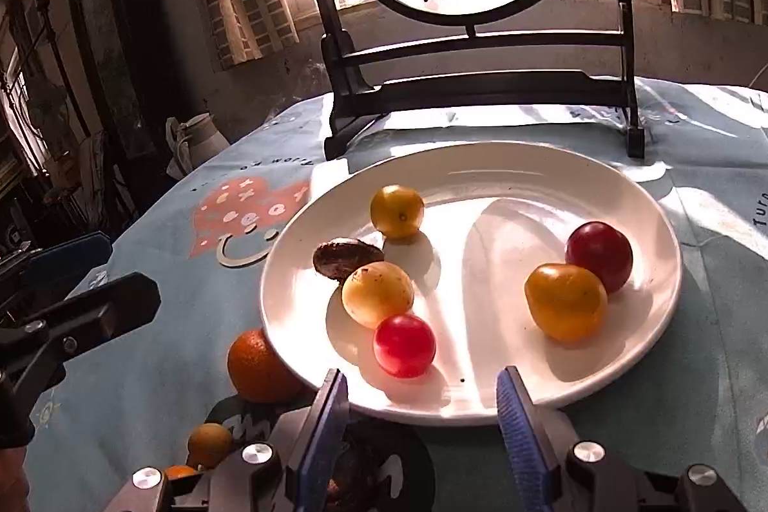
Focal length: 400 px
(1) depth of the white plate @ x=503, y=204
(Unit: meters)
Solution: 0.297 meters.
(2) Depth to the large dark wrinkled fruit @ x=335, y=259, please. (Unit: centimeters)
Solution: 24.1 centimeters.
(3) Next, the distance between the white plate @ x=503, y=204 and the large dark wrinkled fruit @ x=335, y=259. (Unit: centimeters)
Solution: 13.6 centimeters.
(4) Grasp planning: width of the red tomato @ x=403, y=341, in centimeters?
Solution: 3.0 centimeters.
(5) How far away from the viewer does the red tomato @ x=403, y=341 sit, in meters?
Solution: 0.181 meters.
